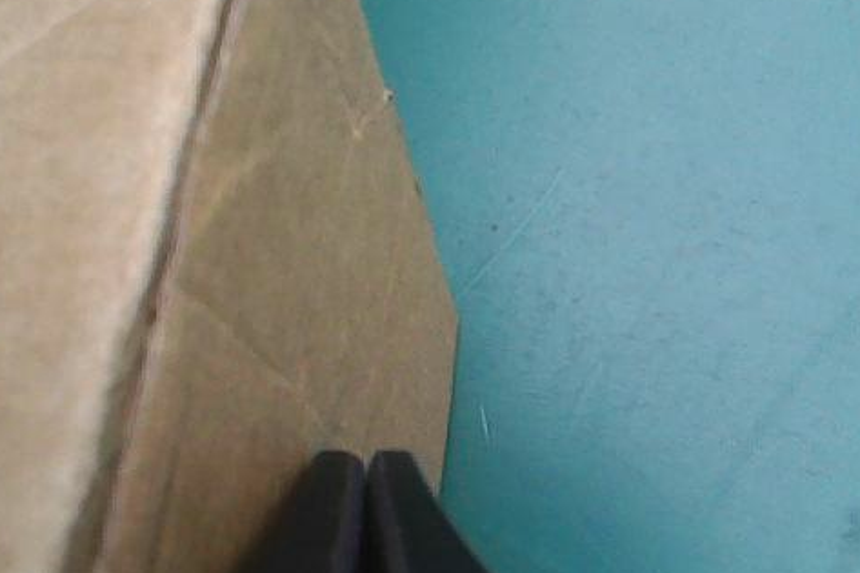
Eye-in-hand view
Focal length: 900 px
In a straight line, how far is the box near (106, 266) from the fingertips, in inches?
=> 2.3
